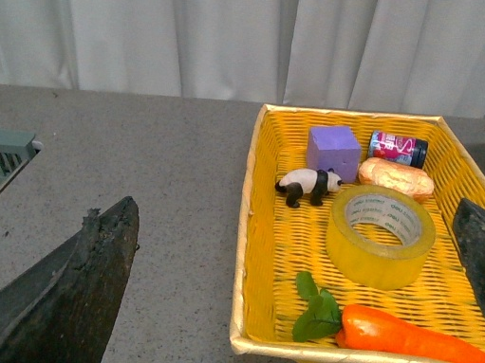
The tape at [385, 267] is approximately 10 centimetres in width.
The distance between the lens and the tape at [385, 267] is 37 centimetres.
